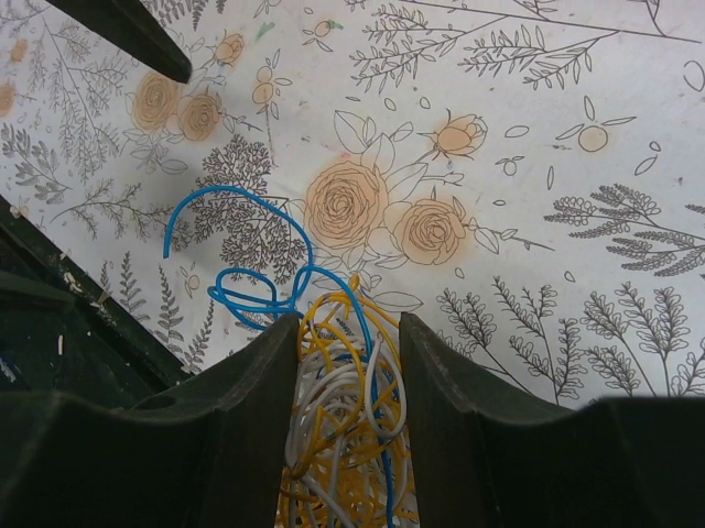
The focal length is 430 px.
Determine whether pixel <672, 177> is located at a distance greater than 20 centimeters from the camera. No.
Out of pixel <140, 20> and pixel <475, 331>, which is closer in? Pixel <140, 20>.
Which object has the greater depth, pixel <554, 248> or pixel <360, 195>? Pixel <360, 195>.
